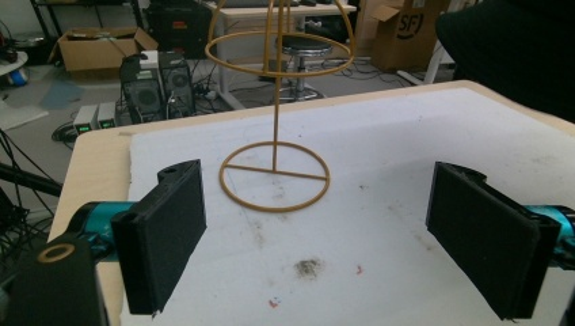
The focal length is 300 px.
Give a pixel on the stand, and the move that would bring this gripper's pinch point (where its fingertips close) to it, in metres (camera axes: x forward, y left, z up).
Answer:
(275, 128), offset (0.285, 0.026, 0.054)

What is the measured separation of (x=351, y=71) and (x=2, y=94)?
2664mm

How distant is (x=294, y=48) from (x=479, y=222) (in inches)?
62.29

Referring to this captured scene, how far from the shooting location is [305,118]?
576mm

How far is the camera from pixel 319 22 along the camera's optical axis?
208.0cm

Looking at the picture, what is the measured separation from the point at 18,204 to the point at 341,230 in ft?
4.466

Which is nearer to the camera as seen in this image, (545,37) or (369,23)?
(545,37)

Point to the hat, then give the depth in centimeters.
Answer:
(516,55), 23.8 centimeters

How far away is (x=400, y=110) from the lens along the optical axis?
62.5 cm

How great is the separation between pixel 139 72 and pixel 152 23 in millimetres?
1386

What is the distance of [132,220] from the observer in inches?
2.56

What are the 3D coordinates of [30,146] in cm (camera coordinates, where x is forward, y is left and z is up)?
(156.4, 137.9, 9.1)

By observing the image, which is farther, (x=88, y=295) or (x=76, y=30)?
(x=76, y=30)

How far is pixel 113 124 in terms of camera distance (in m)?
1.538

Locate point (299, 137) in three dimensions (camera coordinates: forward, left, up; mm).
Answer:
(520, -20, 44)

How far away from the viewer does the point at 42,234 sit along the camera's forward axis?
1.014 m

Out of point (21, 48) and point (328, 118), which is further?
point (21, 48)

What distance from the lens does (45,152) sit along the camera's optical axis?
1.523 meters

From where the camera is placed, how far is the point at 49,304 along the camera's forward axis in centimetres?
4.8
